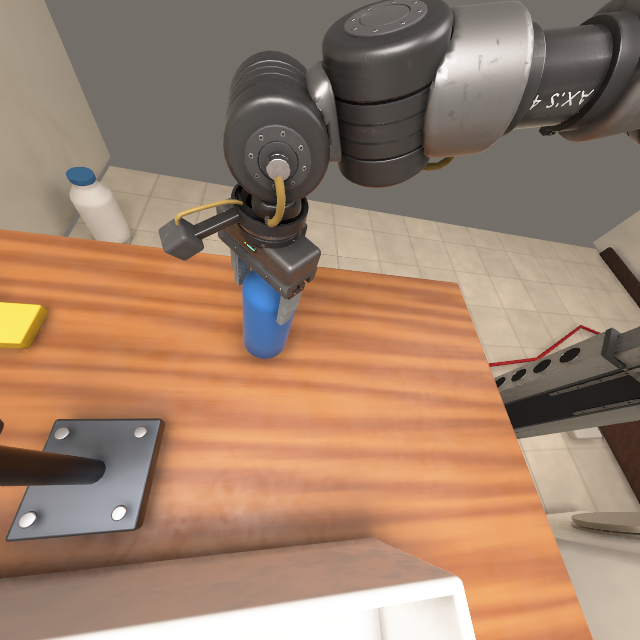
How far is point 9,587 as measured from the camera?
271 millimetres

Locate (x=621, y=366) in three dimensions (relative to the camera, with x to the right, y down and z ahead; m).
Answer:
(0.760, 0.117, 0.685)

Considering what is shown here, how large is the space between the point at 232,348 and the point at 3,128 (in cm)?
158.1

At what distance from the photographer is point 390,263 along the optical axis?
6.602ft

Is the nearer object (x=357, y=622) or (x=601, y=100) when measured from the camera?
(x=601, y=100)

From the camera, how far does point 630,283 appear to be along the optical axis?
2534mm

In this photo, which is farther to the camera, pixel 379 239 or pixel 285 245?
pixel 379 239

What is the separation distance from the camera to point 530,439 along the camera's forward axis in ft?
5.054

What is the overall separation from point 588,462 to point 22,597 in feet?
7.531

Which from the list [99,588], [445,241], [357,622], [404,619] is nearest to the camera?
[99,588]

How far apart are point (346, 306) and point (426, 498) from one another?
379mm

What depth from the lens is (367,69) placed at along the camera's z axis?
5.76 inches

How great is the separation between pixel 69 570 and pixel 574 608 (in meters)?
0.706

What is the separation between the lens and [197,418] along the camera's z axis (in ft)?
1.407

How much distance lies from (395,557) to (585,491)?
1.893 meters

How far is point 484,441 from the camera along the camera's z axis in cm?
51.9

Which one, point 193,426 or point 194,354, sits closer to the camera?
point 193,426

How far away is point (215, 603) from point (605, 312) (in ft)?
10.790

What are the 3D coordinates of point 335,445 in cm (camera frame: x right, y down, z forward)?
(2.6, 21.0, 45.5)

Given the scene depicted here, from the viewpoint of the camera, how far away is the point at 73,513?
32.0 cm

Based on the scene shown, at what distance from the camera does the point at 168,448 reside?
0.401 meters

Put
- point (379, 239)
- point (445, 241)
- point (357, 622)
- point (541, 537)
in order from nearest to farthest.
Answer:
point (357, 622) → point (541, 537) → point (379, 239) → point (445, 241)

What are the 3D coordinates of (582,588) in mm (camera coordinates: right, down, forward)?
(770, 787, 796)
